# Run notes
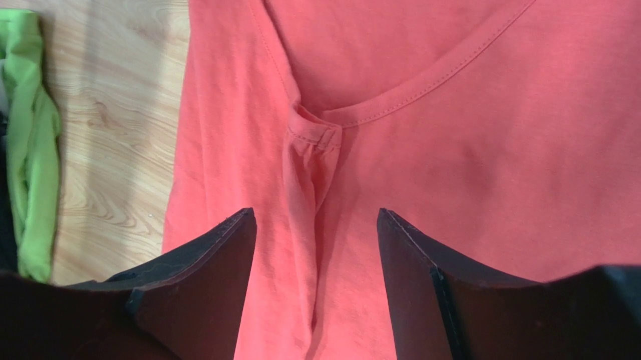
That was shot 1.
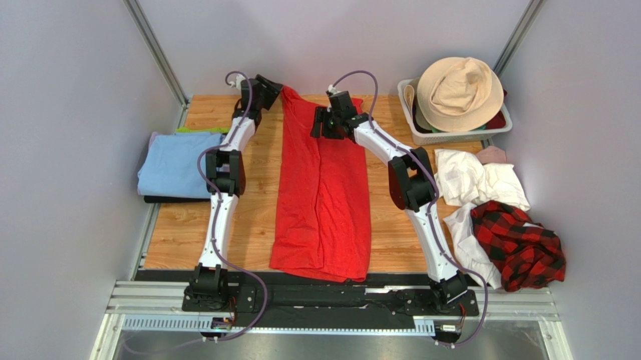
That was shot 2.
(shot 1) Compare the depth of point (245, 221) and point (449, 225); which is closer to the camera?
point (245, 221)
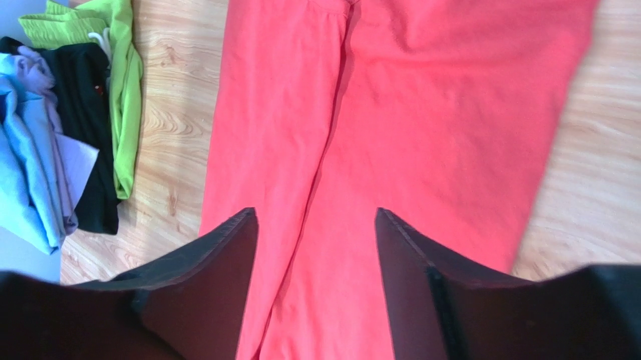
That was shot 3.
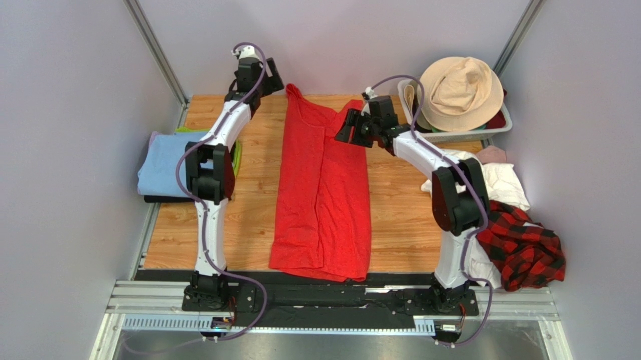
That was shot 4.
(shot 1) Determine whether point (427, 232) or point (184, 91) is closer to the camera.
point (427, 232)
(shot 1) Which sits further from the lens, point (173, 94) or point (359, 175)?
point (173, 94)
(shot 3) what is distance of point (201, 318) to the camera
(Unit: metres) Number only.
0.081
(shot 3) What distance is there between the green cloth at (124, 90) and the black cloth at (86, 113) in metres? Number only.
0.050
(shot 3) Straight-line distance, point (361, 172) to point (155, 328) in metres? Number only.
0.215
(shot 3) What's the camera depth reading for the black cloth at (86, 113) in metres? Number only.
0.384
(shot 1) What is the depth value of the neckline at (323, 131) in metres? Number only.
0.184
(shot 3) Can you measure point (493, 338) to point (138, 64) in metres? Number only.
0.471
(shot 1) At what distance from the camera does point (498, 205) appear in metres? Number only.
0.153
